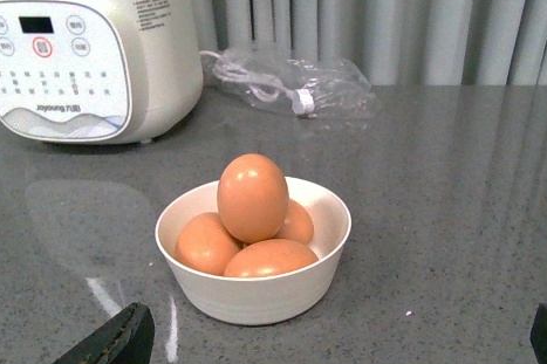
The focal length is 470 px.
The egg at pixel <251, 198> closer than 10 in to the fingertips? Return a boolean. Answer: true
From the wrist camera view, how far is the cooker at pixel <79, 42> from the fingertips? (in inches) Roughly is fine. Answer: 17 in
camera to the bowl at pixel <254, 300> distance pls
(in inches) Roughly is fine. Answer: 10 in
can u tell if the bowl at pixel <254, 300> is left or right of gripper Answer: left
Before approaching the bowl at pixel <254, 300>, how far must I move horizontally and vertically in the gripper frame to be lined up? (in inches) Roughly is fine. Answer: left 1 in, down 4 in
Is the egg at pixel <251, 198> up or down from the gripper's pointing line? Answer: down
